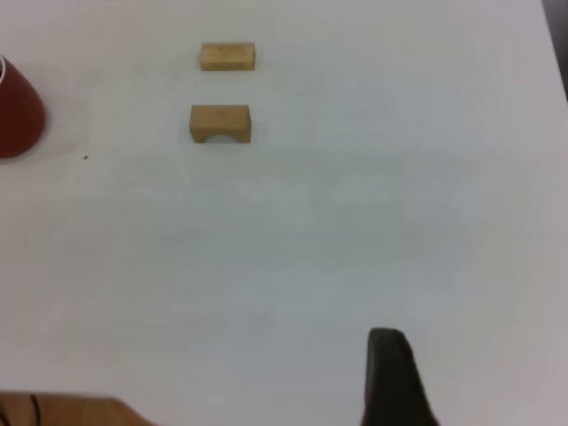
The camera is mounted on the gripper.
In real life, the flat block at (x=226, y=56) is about 6 cm long.
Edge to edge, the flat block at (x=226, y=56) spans 3 cm.
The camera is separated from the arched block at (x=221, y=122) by 55 cm.
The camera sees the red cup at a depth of 54 cm.
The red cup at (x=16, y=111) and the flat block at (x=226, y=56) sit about 23 cm from each other.
